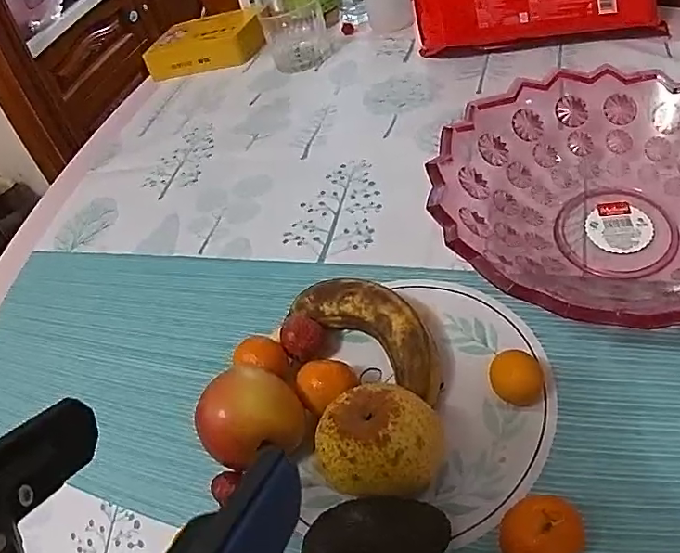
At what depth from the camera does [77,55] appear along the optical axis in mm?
1479

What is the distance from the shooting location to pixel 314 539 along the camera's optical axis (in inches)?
10.80

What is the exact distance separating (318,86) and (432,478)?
1.659ft

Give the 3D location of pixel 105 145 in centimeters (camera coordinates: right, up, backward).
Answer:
(-34.2, 18.2, -74.4)

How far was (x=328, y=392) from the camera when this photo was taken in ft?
1.143

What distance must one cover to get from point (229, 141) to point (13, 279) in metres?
0.315

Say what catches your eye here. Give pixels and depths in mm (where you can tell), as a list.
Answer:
- dark avocado (374, 549): 262 mm
- pink glass bowl (619, 191)
- yellow pear (379, 442): 288 mm
- white plate (493, 462): 319 mm
- red apple (247, 414): 323 mm

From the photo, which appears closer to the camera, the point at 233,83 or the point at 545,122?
the point at 545,122

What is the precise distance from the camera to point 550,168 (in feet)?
1.445

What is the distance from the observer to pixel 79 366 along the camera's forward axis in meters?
0.481

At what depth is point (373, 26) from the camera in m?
0.728

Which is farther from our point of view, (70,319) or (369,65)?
(369,65)

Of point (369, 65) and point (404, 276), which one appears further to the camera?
point (369, 65)

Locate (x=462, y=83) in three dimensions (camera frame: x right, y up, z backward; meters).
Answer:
(0.126, 0.213, -0.589)

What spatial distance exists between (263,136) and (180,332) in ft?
0.840

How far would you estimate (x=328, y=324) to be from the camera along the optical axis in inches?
15.99

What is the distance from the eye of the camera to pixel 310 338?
1.276 ft

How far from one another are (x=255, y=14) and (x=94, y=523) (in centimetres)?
69.1
